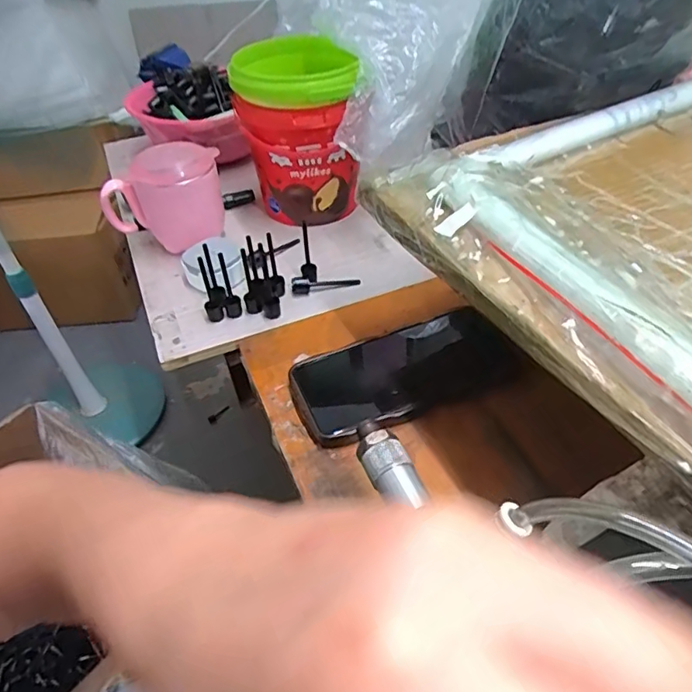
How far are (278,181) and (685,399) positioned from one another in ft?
1.42

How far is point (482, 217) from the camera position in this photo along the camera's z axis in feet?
0.99

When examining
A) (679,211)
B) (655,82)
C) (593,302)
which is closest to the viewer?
(593,302)

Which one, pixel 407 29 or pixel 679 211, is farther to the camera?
pixel 407 29

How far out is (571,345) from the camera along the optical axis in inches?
9.29

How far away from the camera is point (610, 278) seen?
0.822ft

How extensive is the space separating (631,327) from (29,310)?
3.905 feet

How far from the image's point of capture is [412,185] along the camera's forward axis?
0.34m

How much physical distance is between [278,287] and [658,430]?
0.34 meters

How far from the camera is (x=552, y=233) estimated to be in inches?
11.10

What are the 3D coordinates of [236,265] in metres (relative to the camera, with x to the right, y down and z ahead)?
(-0.101, -0.074, 0.493)

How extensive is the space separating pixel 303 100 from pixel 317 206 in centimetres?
11.1

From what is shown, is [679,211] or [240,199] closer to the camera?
[679,211]

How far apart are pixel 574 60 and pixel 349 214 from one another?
10.05 inches

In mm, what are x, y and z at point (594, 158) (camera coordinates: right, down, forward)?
(168, -127, 362)

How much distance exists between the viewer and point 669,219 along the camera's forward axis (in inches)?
11.86

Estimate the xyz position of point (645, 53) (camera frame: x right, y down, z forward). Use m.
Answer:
(0.218, -0.212, 0.390)

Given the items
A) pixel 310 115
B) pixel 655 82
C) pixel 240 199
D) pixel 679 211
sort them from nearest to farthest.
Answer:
pixel 679 211 → pixel 655 82 → pixel 310 115 → pixel 240 199

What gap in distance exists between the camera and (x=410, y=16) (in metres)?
0.49

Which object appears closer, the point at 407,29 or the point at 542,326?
the point at 542,326

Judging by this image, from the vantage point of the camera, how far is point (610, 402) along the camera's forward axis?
0.716 feet

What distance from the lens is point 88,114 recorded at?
134.5 cm

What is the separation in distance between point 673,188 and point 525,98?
0.17 m
